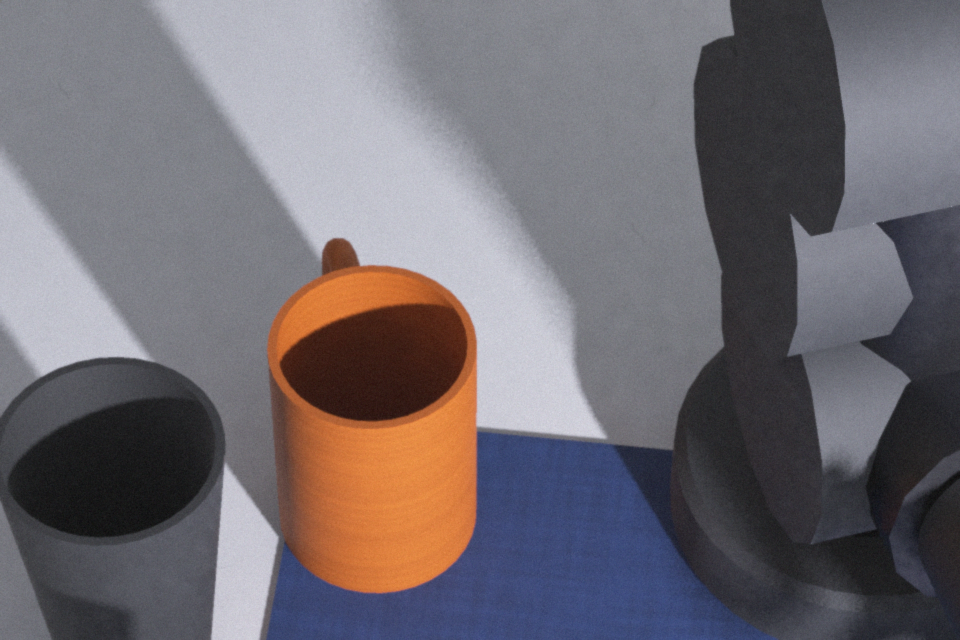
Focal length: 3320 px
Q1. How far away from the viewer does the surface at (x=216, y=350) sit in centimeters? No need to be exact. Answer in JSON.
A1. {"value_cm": 117}

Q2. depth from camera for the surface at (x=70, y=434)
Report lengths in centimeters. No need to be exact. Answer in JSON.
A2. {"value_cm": 105}

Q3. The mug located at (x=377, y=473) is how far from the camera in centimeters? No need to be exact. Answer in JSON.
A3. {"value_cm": 105}

